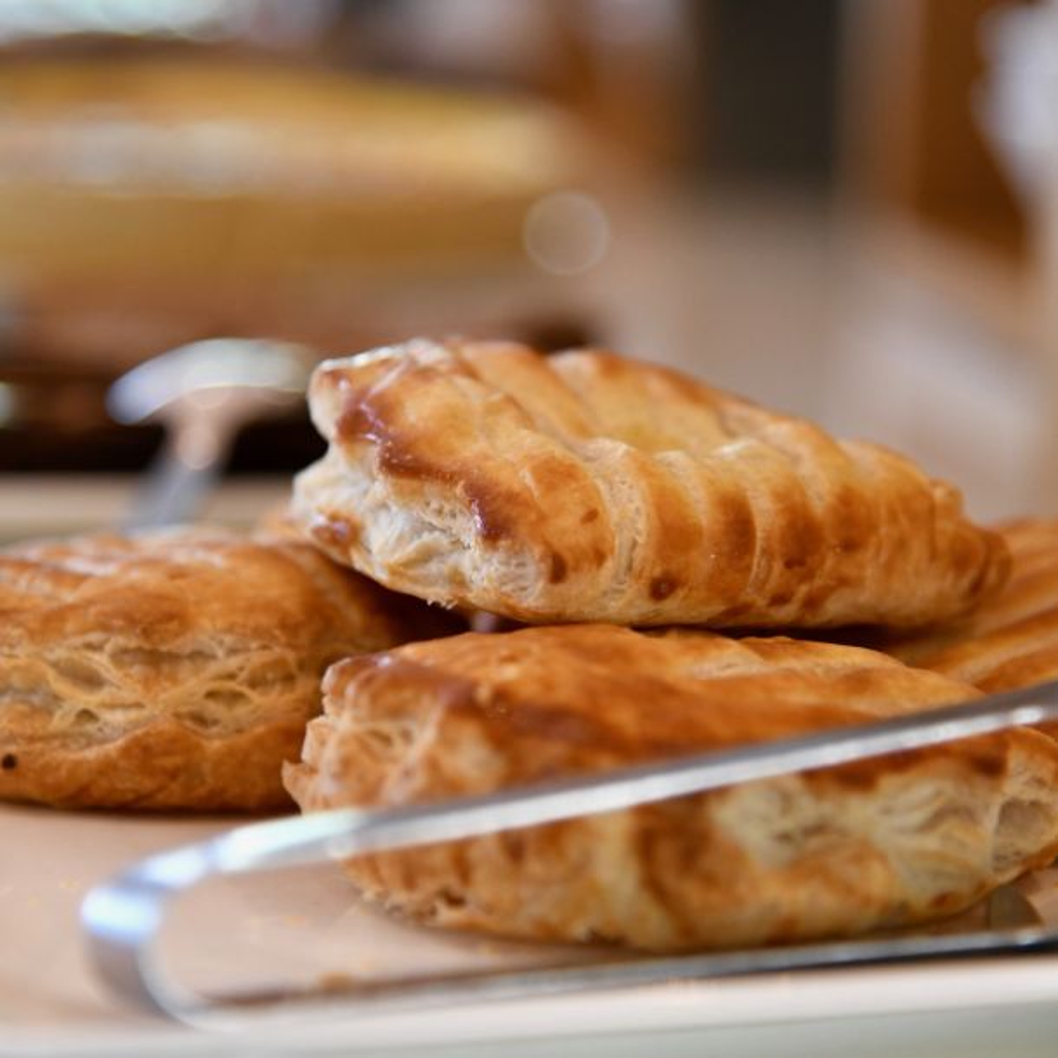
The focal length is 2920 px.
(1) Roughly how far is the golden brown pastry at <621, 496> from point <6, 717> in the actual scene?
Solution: Straight line: 116 mm.
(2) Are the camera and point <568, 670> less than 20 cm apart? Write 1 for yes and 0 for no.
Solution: 0
